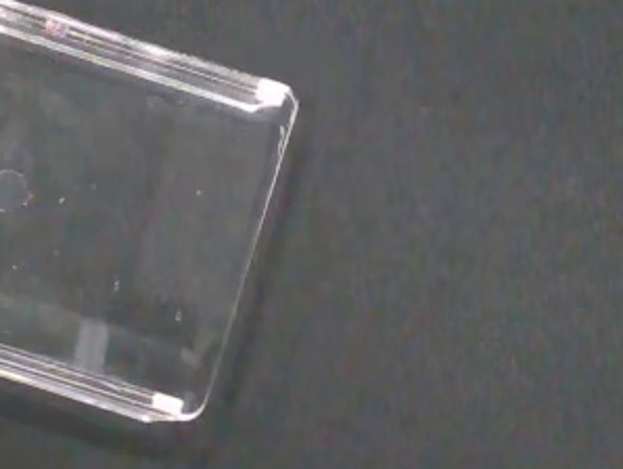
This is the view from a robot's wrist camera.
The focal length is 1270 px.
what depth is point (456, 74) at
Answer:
35.4 cm from the camera.
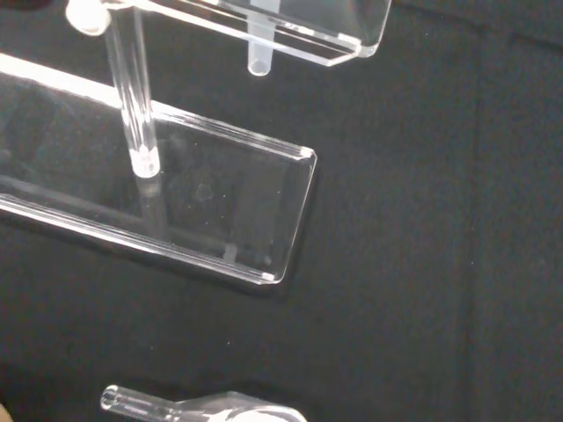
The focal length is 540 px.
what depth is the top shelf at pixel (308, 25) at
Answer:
15.6 cm from the camera.
